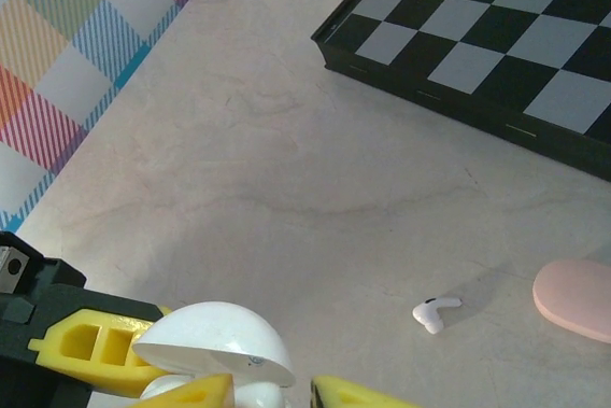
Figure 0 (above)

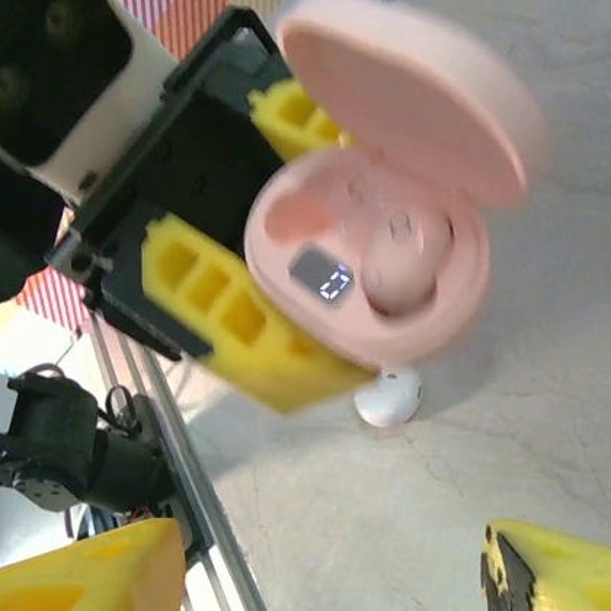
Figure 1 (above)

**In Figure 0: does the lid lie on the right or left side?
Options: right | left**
left

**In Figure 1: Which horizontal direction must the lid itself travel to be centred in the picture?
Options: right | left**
left

